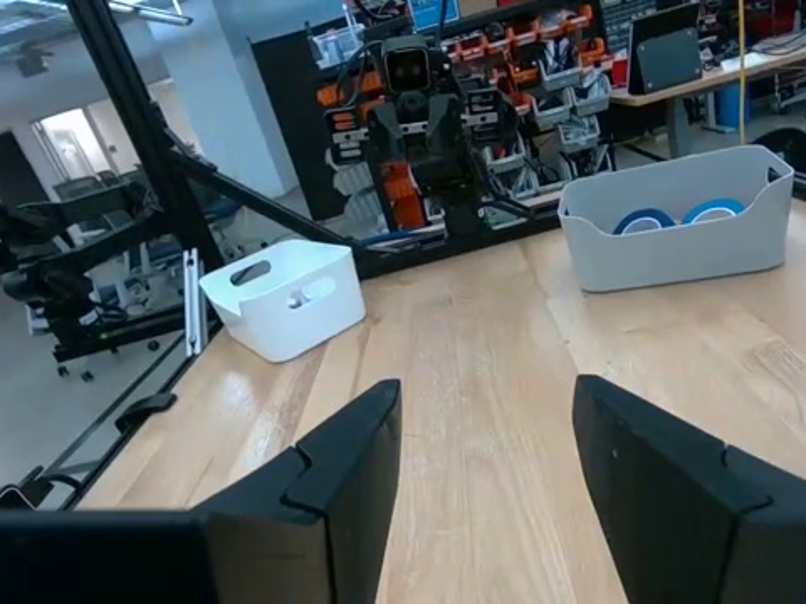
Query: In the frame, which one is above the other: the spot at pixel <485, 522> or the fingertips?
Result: the fingertips
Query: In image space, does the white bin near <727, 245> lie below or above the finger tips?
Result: above
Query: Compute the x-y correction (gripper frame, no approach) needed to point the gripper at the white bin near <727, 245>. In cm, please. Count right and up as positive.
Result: [24.0, -5.8]
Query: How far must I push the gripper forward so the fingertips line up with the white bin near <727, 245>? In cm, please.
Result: 35.5
